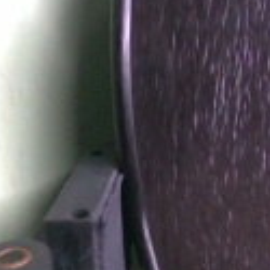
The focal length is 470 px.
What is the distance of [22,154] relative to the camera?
0.312 feet

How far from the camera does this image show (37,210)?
0.293ft

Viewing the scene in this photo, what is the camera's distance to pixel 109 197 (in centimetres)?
7.8

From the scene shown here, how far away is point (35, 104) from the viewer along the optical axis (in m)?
0.099

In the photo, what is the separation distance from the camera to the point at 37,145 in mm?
99

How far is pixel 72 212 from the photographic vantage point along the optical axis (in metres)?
0.073

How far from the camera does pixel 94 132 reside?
3.74 inches
